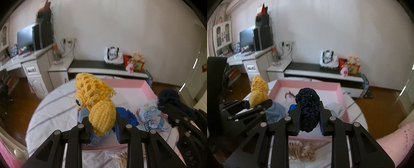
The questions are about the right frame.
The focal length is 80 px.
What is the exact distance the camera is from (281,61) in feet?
4.069

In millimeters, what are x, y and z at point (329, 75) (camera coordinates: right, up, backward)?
(261, 108, -1041)

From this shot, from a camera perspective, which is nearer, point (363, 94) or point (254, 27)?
point (254, 27)

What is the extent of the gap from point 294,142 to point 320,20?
4.183 ft

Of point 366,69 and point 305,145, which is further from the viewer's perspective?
point 366,69

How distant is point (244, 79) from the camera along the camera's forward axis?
5.042 feet

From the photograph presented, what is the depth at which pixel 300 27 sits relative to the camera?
95.7cm

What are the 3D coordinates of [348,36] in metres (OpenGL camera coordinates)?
(0.582, 0.708, -0.939)

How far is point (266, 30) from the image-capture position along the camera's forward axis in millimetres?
857

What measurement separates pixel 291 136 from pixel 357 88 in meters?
1.177

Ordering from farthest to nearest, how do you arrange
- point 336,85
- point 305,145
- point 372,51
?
point 372,51 > point 336,85 > point 305,145

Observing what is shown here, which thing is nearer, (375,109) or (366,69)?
(375,109)

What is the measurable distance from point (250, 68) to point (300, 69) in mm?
746

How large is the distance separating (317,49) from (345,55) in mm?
465

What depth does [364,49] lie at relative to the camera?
1005 millimetres

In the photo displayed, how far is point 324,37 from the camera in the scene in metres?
1.026

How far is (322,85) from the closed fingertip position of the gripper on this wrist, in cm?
22.5

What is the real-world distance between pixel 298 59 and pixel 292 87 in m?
1.022

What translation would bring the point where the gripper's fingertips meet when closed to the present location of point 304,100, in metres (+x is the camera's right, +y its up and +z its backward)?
(-0.009, 0.013, 0.024)

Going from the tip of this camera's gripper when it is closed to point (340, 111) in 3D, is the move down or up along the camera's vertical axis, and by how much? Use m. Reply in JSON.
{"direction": "down", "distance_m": 0.040}

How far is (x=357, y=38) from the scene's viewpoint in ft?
3.059

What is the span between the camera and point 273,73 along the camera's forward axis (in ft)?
3.487

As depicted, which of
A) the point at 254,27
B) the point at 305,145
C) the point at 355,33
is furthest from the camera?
the point at 355,33

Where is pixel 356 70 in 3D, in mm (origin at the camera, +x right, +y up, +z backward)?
(713, 203, -1061)

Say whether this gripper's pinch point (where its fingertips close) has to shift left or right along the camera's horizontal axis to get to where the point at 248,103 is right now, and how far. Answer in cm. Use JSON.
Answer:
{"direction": "left", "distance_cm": 13.1}

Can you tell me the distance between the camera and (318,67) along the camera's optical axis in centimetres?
120.1

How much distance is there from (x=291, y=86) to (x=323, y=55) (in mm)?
902
